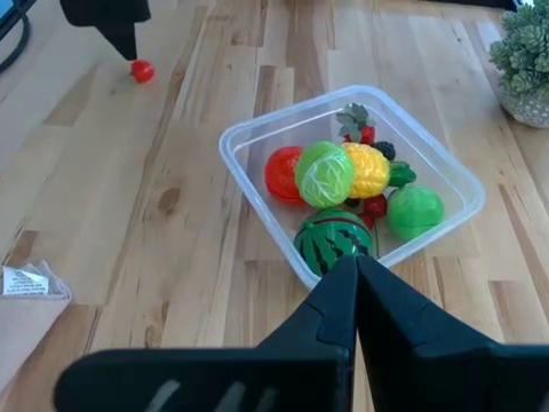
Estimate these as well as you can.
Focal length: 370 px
If this photo were rotated a quarter turn clockwise, would the smooth green fruit at column 414, row 216 end up below or above the striped green melon ball at column 325, row 167?

Below

Suppose a calibration error shifted a marker from the striped green melon ball at column 325, row 167 to the smooth green fruit at column 414, row 216. In which direction is the shift, right or left?

Right

